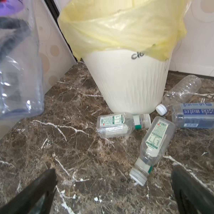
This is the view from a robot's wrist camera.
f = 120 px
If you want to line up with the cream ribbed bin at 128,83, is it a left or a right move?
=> right
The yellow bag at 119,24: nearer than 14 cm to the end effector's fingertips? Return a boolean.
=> false
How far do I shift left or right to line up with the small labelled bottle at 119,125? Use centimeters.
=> right: 1.9 cm
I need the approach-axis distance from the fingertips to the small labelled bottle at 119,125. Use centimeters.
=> roughly 22.4 cm
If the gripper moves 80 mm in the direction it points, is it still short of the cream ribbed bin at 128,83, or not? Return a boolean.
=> true
